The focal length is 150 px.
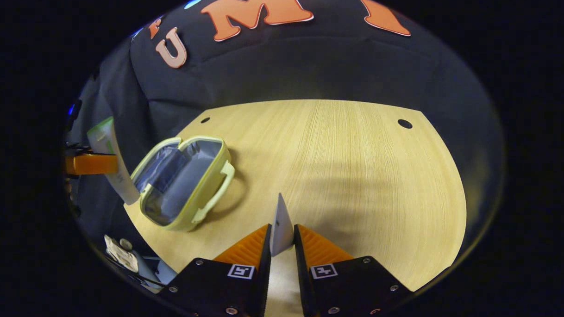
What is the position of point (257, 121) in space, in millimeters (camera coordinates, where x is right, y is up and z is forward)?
(-91, 158, 536)

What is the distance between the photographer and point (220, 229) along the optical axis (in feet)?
0.872

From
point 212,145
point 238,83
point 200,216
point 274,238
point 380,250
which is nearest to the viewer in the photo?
point 274,238

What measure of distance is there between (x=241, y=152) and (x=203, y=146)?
0.408 feet

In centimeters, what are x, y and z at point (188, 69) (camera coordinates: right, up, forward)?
(-45.4, 50.2, 49.6)

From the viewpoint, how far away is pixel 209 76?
0.535 m

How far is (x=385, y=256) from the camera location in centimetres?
15.4

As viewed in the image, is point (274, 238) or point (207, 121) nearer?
point (274, 238)

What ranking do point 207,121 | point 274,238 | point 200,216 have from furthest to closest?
1. point 207,121
2. point 200,216
3. point 274,238

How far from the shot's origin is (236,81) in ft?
1.805

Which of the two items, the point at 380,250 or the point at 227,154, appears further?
the point at 227,154

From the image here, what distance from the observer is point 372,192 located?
254mm

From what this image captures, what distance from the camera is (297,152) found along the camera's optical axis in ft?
1.243

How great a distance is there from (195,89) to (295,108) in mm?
558

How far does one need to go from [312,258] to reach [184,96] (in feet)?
3.269

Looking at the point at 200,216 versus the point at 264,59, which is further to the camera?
the point at 264,59

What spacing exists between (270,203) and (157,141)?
3.201 feet

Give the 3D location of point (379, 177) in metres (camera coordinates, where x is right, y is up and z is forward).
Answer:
(0.209, -0.045, 0.272)

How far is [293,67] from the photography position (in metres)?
0.441

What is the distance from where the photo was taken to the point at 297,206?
0.274 m

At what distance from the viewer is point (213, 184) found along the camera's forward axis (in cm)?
30.2

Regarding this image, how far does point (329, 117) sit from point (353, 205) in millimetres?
330

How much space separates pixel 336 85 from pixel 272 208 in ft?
1.647
